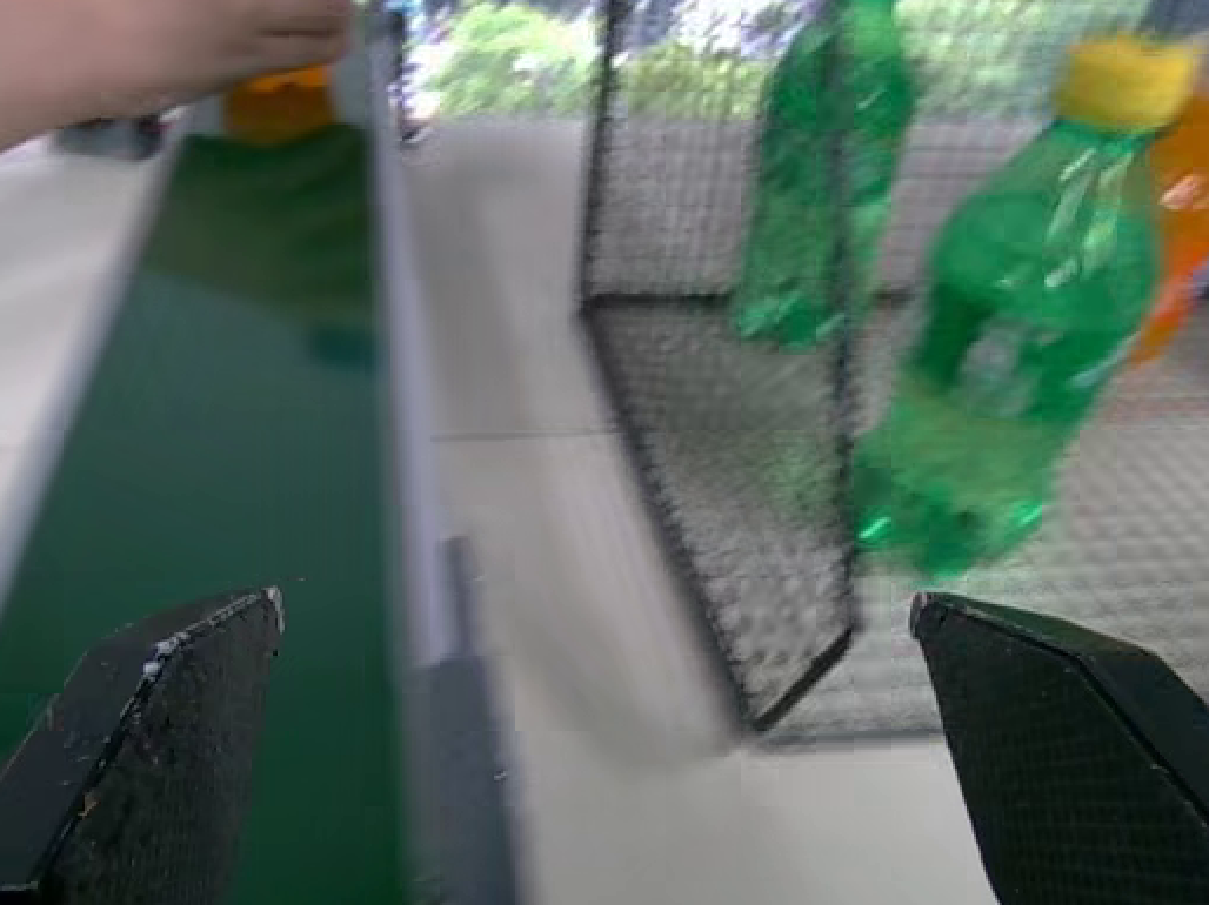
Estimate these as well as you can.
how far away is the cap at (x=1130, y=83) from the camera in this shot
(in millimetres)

The distance from the camera to the cap at (x=1130, y=83) is 218 millimetres.

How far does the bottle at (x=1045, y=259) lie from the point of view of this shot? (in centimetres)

The distance from the camera to the bottle at (x=1045, y=259) is 23.8 centimetres.

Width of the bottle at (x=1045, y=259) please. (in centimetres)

The physical width of the bottle at (x=1045, y=259) comes out to 5.7 centimetres.

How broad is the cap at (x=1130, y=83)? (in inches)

The physical width of the cap at (x=1130, y=83) comes out to 1.1 inches.

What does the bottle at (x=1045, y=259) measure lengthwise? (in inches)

A ruler laid along the bottle at (x=1045, y=259) would read about 6.1 inches.

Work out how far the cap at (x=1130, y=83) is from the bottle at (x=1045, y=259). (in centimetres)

As the crow flies, the cap at (x=1130, y=83) to the bottle at (x=1045, y=259) is 4.2 centimetres.

